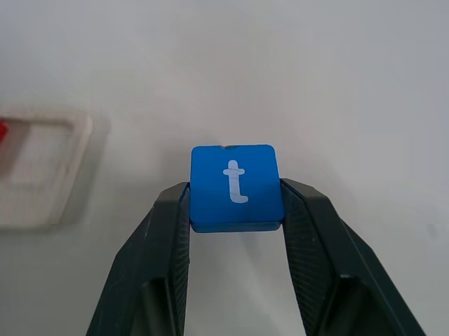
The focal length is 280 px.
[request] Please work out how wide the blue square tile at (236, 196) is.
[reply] about 3.1cm
